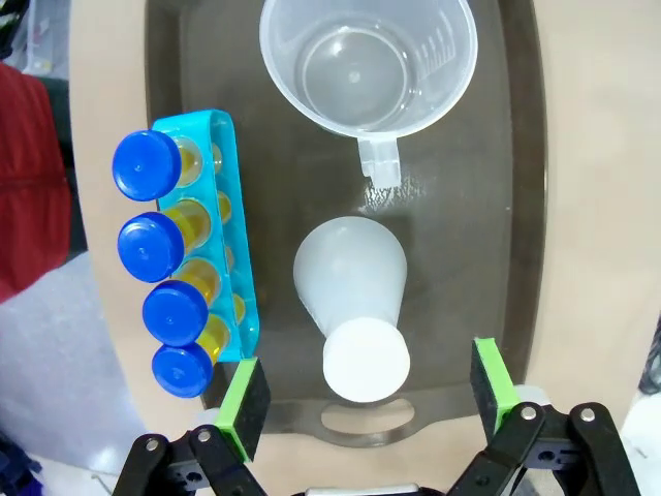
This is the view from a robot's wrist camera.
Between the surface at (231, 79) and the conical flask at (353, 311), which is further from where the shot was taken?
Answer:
The surface at (231, 79)
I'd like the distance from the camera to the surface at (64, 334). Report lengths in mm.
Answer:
About 1332 mm
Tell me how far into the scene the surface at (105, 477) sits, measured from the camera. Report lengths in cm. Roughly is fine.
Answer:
About 161 cm
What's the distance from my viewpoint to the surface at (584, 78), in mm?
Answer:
About 248 mm
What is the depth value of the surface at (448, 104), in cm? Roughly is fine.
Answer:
About 15 cm
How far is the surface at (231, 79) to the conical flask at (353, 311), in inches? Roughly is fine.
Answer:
About 8 in
